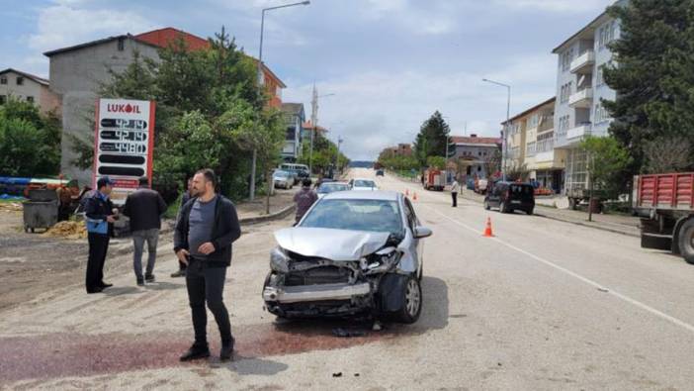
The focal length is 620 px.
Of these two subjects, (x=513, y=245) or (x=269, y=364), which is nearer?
(x=269, y=364)

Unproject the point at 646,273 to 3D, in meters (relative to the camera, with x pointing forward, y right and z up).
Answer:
(12.09, 5.87, -1.53)

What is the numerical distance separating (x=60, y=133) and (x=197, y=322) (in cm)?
4509

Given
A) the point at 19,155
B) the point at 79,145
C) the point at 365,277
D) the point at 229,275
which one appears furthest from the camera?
the point at 19,155

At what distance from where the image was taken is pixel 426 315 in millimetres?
7582

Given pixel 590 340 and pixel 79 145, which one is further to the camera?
pixel 79 145

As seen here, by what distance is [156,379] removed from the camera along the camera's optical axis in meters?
5.09

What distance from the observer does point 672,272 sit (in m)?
12.6

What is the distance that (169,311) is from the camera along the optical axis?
780cm

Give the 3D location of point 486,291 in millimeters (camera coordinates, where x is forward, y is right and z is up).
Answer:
(9312, 2115, -1450)

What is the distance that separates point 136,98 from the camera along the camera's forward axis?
90.0ft

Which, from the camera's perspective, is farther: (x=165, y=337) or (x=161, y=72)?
(x=161, y=72)

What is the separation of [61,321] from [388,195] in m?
4.46

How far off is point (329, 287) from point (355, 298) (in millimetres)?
301

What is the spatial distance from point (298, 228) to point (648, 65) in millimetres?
33923

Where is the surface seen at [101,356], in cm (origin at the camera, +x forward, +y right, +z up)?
(572, -228, -150)

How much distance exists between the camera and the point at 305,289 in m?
6.50

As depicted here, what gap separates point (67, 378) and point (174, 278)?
17.8 ft

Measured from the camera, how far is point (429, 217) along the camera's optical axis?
27.6 metres

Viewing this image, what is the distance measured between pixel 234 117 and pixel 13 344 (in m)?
22.4

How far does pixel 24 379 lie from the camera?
5078 millimetres

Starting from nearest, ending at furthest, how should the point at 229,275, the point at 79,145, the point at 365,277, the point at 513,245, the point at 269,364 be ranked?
the point at 269,364 < the point at 365,277 < the point at 229,275 < the point at 513,245 < the point at 79,145

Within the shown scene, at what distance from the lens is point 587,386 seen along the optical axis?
5.08m
